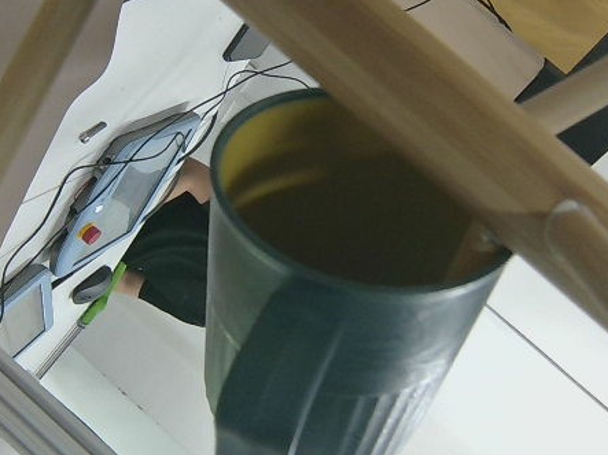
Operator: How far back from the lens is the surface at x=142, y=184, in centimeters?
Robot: 106.4cm.
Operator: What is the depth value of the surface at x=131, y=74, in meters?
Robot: 0.786m.
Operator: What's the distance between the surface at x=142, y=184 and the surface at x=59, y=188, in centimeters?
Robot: 20.8cm.
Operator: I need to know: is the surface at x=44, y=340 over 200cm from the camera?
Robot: No.
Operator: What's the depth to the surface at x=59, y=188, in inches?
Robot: 34.1in.
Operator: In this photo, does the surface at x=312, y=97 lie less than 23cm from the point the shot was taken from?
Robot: Yes.
